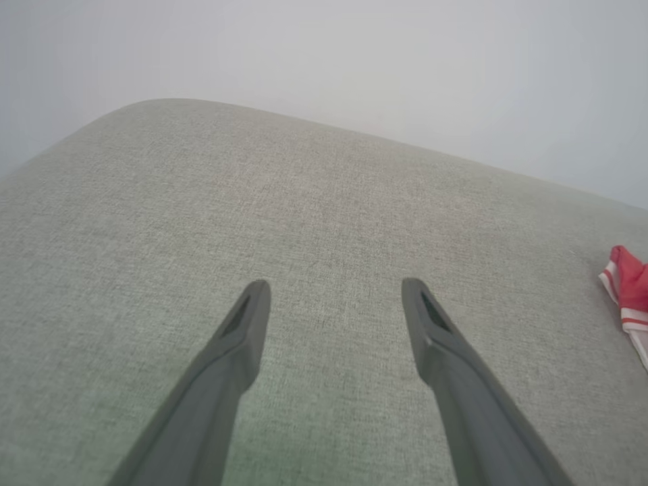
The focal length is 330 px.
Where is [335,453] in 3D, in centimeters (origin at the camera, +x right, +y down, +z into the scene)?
(0.5, 8.9, 14.1)

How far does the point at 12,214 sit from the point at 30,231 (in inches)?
1.01

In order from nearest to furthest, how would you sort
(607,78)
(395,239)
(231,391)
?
1. (231,391)
2. (395,239)
3. (607,78)

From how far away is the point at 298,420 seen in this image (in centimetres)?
14.7

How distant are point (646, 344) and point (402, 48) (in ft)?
1.48

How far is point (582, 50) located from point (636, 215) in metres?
0.29

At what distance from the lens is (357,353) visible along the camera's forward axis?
17.0 cm

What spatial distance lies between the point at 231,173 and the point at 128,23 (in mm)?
377

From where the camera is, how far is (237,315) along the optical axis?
8.7cm

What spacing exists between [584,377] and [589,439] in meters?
0.03

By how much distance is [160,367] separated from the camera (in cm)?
15.5

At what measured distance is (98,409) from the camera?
0.459ft

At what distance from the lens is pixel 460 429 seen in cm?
6.5

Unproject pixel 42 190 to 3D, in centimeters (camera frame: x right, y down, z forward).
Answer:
(-19.7, -3.7, 23.2)

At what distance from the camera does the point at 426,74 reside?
483mm

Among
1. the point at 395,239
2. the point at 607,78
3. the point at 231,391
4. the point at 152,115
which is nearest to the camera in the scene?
the point at 231,391

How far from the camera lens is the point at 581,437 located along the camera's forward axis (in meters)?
0.15

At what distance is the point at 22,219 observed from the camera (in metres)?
0.21

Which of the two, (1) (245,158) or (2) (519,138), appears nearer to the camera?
(1) (245,158)

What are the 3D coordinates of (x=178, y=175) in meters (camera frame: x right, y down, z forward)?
(-0.112, -0.053, 0.256)

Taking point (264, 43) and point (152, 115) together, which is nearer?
point (152, 115)

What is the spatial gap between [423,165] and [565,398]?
230 mm

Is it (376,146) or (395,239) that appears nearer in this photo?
(395,239)
